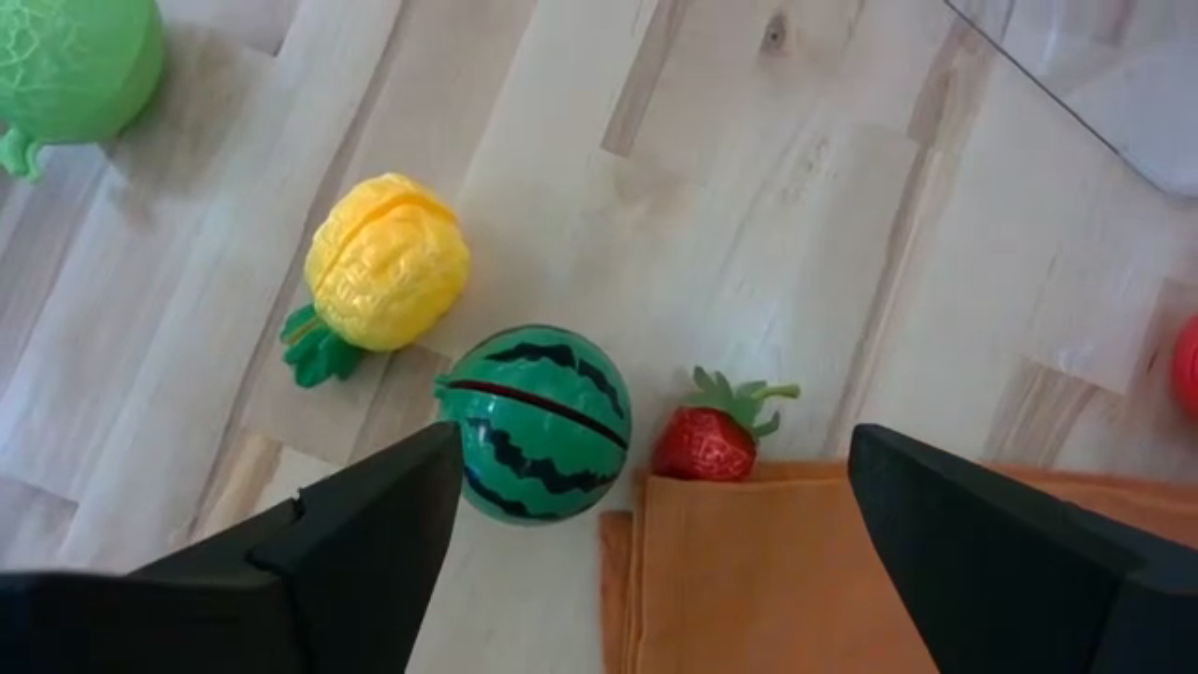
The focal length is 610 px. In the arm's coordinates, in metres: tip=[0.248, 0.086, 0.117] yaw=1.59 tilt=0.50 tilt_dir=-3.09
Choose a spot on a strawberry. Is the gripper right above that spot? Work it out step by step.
Strawberry: pixel (704, 450)
Where the gripper would land: (637, 440)
Offset right in the picture ≈ 0.021 m
Offset up in the picture ≈ -0.002 m
Picture right, in the arm's axes = (cos(yaw), sin(yaw)) = (cos(1.59), sin(1.59)) = (-0.019, 1.000)
Picture up, in the arm's axes = (-sin(yaw), cos(yaw)) = (-1.000, -0.019)
Move = offset right × picture right + offset up × picture up = 0.021 × (-0.019, 1.000) + (-0.002) × (-1.000, -0.019) = (0.002, 0.021) m
Goal = tip + move = (0.248, 0.086) + (0.002, 0.021) = (0.250, 0.107) m
Distance to move = √(0.002² + 0.021²) = 0.021 m
Lined up (within 0.02 m)? 0.021 ≥ 0.02, so no
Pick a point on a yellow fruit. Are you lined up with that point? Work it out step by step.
Yellow fruit: pixel (388, 255)
Where the gripper would land: (637, 440)
Offset right in the picture ≈ -0.078 m
Offset up in the picture ≈ 0.058 m
Picture right, in the arm's axes = (cos(yaw), sin(yaw)) = (cos(1.59), sin(1.59)) = (-0.019, 1.000)
Picture up, in the arm's axes = (-sin(yaw), cos(yaw)) = (-1.000, -0.019)
Move = offset right × picture right + offset up × picture up = -0.078 × (-0.019, 1.000) + 0.058 × (-1.000, -0.019) = (-0.057, -0.079) m
Goal = tip + move = (0.248, 0.086) + (-0.057, -0.079) = (0.191, 0.007) m
Distance to move = √((-0.057)² + (-0.079)²) = 0.097 m
Lined up (within 0.02 m)? 0.097 ≥ 0.02, so no
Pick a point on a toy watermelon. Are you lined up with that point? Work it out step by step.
Toy watermelon: pixel (534, 394)
Where the gripper would land: (637, 440)
Offset right in the picture ≈ -0.031 m
Offset up in the picture ≈ 0.015 m
Picture right, in the arm's axes = (cos(yaw), sin(yaw)) = (cos(1.59), sin(1.59)) = (-0.019, 1.000)
Picture up, in the arm's axes = (-sin(yaw), cos(yaw)) = (-1.000, -0.019)
Move = offset right × picture right + offset up × picture up = -0.031 × (-0.019, 1.000) + 0.015 × (-1.000, -0.019) = (-0.014, -0.031) m
Goal = tip + move = (0.248, 0.086) + (-0.014, -0.031) = (0.234, 0.055) m
Distance to move = √((-0.014)² + (-0.031)²) = 0.034 m
Lined up (within 0.02 m)? 0.034 ≥ 0.02, so no
